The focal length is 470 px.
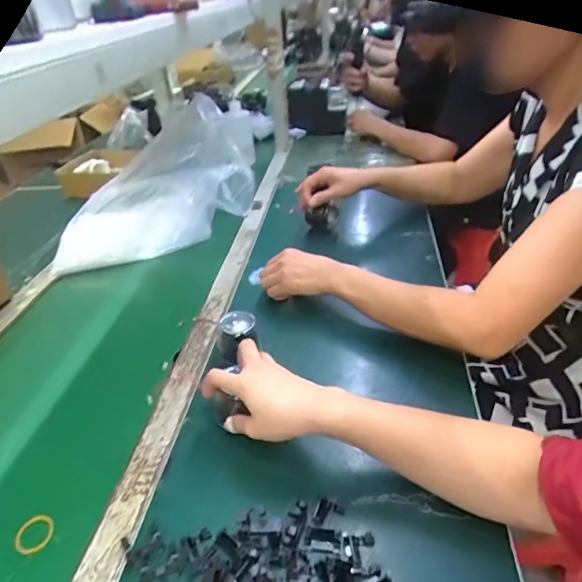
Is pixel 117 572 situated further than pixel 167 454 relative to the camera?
No

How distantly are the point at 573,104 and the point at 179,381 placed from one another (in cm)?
63.8

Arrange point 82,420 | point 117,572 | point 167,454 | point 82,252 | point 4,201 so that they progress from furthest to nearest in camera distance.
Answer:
point 4,201, point 82,252, point 82,420, point 167,454, point 117,572

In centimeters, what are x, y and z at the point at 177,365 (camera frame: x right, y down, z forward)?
(-15.7, 10.3, 64.7)

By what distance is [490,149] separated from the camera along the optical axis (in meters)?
0.837

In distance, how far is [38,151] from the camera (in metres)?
2.258

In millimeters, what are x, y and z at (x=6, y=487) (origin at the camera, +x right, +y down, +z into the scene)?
(-349, 241, 576)

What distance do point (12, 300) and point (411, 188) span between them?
79.9cm

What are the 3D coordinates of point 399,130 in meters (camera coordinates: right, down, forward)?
(0.289, -0.428, 1.255)

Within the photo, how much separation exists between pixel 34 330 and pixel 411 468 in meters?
0.585

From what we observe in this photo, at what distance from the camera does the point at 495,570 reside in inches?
16.02

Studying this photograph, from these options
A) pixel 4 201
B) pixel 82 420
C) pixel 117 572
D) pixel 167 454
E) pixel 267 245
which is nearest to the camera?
pixel 117 572

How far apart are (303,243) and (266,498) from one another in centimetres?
65.1

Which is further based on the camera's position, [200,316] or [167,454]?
[200,316]

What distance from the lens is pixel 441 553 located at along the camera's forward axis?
1.399ft

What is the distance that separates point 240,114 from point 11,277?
692 millimetres

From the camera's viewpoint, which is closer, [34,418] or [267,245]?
[34,418]

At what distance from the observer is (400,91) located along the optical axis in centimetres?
163.8

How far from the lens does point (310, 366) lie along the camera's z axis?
0.705m

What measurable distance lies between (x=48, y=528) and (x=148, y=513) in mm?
101

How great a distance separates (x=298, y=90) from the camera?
1310mm

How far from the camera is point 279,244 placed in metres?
1.088

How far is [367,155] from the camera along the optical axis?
1.326 meters
